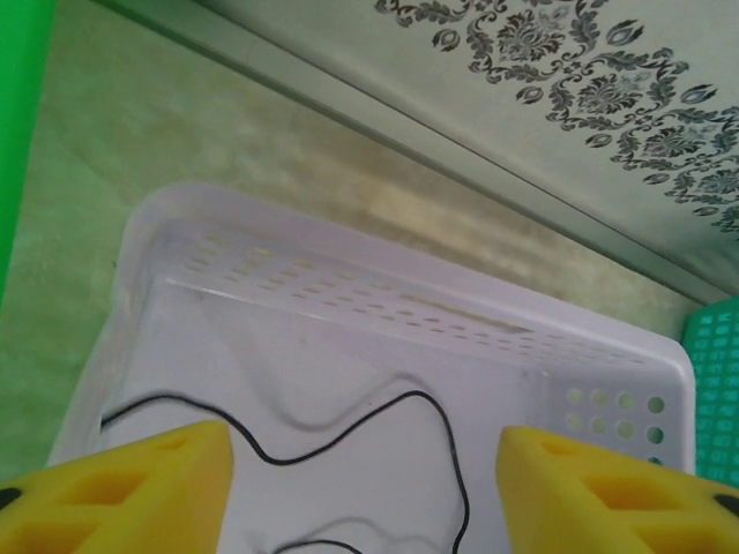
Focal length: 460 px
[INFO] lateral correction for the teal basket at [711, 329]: right
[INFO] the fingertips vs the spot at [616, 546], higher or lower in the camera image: higher
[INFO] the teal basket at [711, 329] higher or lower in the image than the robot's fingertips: higher
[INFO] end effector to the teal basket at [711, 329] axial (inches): 8.6
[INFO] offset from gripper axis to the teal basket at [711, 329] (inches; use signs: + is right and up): (10.2, -4.3)
